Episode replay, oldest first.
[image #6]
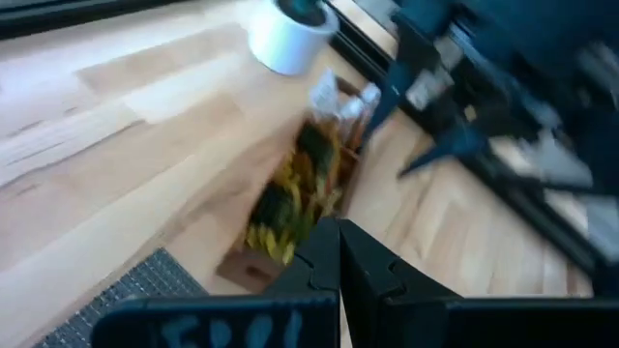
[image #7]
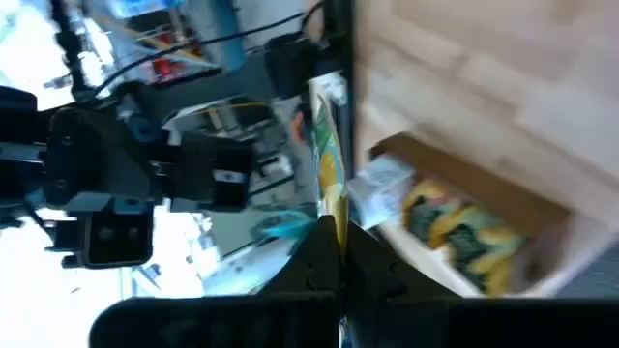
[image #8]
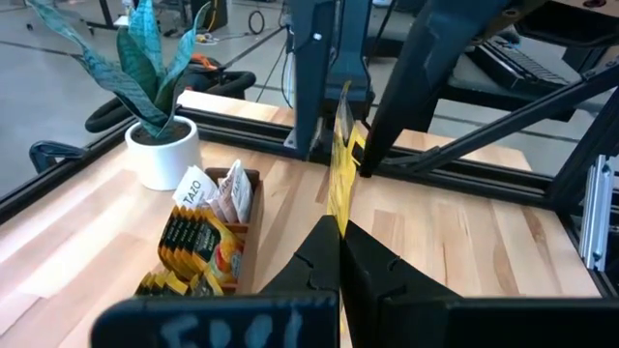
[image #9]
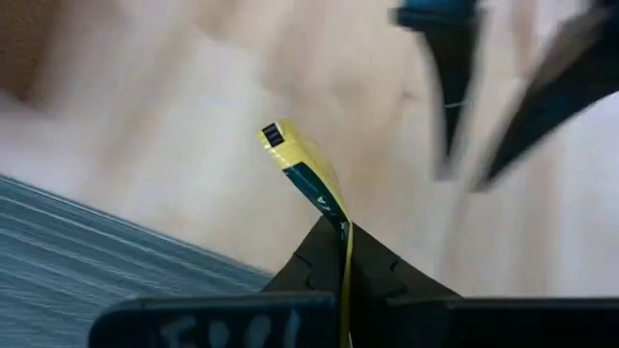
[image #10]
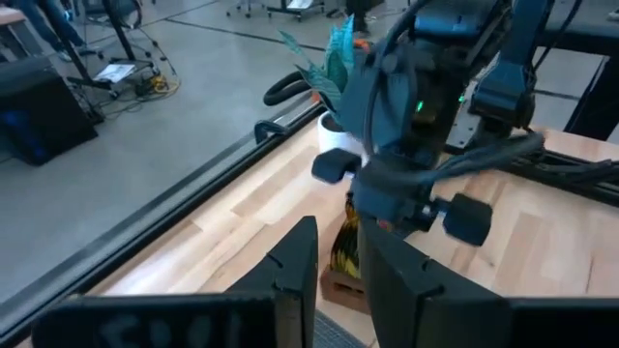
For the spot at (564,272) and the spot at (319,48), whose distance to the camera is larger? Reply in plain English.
Of the pair the spot at (564,272) and the spot at (319,48), the one farther out is the spot at (319,48).
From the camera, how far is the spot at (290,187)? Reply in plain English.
The distance from the camera to the spot at (290,187) comes out to 22.5 inches.
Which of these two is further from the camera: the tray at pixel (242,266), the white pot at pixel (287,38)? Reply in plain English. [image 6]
Comparing the tray at pixel (242,266) with the white pot at pixel (287,38), the object at greater depth is the white pot.
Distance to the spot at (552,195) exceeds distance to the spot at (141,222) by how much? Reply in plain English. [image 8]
Behind the spot at (141,222), at a greater camera distance, sits the spot at (552,195), by 2.7 inches.
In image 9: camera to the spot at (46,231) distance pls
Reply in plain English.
Looking through the camera, the spot at (46,231) is about 5.4 inches away.
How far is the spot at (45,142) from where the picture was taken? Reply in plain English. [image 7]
The distance from the camera to the spot at (45,142) comes out to 7.3 inches.
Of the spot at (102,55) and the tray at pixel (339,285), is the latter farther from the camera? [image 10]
no
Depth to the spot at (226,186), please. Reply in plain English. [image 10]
The estimated depth of the spot at (226,186) from the camera is 23.2 inches.
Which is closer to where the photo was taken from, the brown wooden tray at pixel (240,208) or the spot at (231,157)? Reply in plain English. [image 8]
When the brown wooden tray at pixel (240,208) and the spot at (231,157) are compared by distance to the camera, the closer is the brown wooden tray at pixel (240,208).
